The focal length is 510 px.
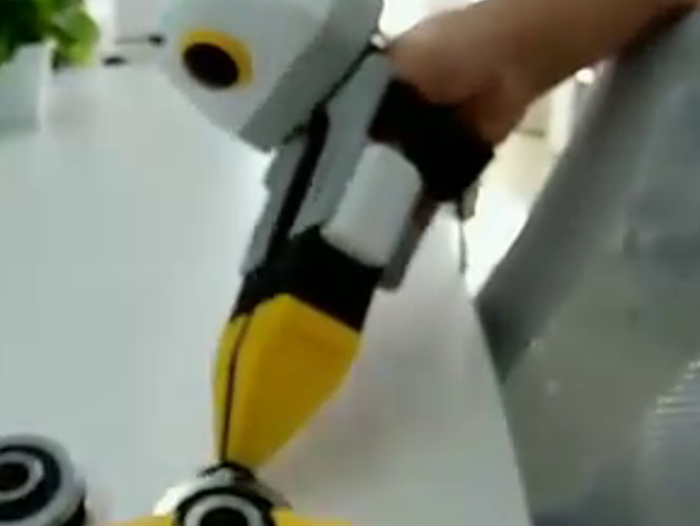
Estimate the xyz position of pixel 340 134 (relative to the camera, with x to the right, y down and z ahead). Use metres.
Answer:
(-0.002, -0.040, 0.160)

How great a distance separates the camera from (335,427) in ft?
0.597

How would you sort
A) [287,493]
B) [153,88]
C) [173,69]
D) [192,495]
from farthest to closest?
1. [153,88]
2. [173,69]
3. [287,493]
4. [192,495]

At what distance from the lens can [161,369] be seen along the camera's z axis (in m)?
0.197

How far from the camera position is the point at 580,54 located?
0.716 ft

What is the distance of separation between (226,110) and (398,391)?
131 millimetres

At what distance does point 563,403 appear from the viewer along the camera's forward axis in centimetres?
21.8

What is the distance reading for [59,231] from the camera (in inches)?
12.30

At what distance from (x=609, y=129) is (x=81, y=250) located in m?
0.312

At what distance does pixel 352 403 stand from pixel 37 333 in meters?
0.148

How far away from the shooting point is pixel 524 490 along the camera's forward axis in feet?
0.530

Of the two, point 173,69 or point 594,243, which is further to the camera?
point 594,243

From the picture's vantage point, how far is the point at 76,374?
0.186 meters

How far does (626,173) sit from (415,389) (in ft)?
0.489

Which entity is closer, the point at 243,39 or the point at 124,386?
the point at 243,39

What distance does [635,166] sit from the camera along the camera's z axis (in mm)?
224

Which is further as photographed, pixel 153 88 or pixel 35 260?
pixel 153 88

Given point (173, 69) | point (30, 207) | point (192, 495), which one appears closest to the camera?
point (192, 495)

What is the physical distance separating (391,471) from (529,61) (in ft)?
0.585

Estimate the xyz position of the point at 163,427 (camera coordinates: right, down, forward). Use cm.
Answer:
(-6.5, 5.9, 16.8)

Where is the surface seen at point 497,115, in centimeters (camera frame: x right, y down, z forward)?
(6.8, -6.4, 21.5)

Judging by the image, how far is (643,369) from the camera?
7.54 inches
